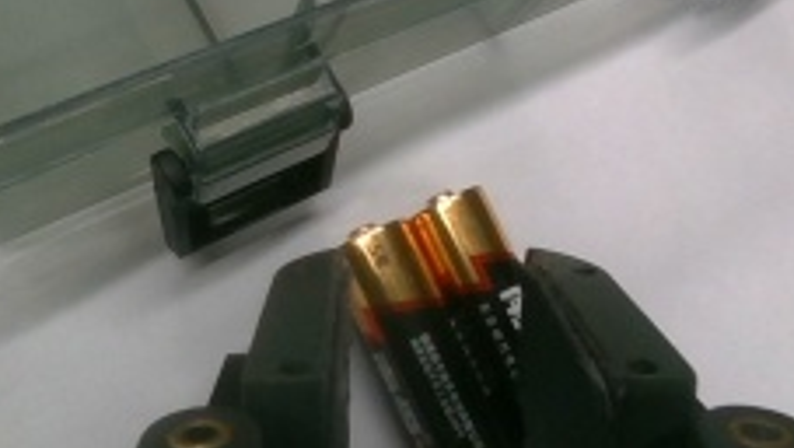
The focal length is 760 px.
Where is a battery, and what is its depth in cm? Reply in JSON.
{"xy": [466, 446], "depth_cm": 10.5}
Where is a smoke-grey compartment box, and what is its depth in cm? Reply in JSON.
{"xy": [78, 12], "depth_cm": 12.1}
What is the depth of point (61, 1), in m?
0.12
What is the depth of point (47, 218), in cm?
10.8
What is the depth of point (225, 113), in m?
0.09
